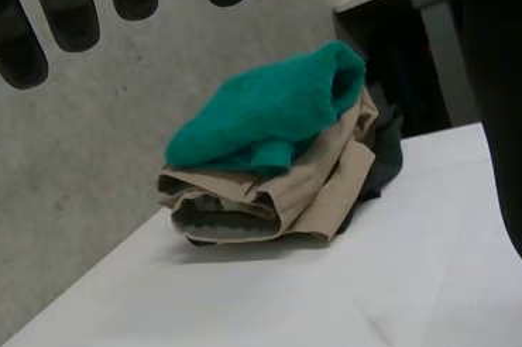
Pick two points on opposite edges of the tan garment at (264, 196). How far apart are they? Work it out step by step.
Actual size ≈ 23.4 cm
Opposite edges: (178, 229), (373, 155)
Size in pixels = sqrt((373 - 178)^2 + (229 - 155)^2) = 209 px
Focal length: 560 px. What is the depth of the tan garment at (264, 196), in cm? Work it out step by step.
Depth = focal length * actual size / size in pixels = 560 * 23.4 / 209 = 62.7 cm
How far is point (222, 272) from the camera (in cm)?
61.2
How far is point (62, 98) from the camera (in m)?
0.84
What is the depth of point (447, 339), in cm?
37.2
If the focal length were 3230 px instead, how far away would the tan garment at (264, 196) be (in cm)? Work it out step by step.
Depth = focal length * actual size / size in pixels = 3230 * 23.4 / 209 = 361.6 cm
